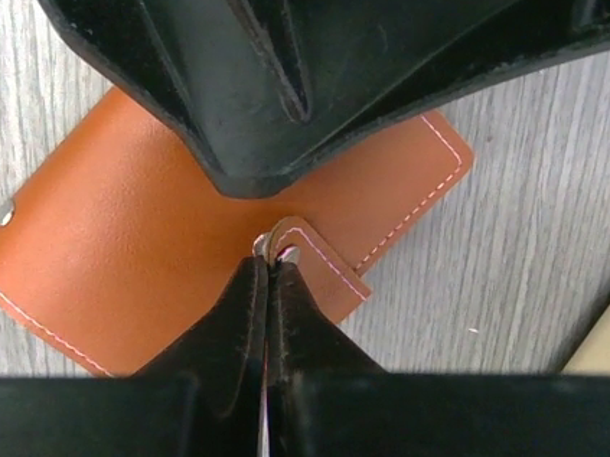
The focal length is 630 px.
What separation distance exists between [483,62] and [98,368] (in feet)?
0.377

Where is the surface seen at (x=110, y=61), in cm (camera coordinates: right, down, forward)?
(-2.6, -2.2, 8.1)

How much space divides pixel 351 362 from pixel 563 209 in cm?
12.2

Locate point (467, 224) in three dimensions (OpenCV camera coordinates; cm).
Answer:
(4.6, -0.1, 18.0)

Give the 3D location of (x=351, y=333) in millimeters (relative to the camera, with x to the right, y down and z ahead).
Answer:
(13, 31, 187)

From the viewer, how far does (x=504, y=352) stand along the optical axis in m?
0.202

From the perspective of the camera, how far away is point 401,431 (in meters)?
0.033

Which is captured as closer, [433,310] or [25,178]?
[25,178]

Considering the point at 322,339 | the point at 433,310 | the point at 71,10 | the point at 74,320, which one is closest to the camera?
the point at 71,10

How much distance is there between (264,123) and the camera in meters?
0.109

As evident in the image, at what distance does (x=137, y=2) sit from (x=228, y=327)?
50 mm

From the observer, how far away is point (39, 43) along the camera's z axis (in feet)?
0.452

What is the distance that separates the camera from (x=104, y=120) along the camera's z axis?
0.138 m

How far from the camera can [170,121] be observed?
10.3 cm

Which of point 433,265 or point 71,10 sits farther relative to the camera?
point 433,265

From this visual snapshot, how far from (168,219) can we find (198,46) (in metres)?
0.059

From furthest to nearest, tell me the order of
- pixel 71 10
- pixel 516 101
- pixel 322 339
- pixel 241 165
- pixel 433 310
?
pixel 433 310
pixel 516 101
pixel 241 165
pixel 322 339
pixel 71 10

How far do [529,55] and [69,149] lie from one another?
10.3cm

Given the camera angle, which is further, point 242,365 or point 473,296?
point 473,296

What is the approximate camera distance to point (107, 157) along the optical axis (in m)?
0.138

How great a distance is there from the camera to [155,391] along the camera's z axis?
0.034 metres

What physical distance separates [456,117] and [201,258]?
0.250 feet

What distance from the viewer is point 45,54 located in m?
0.139
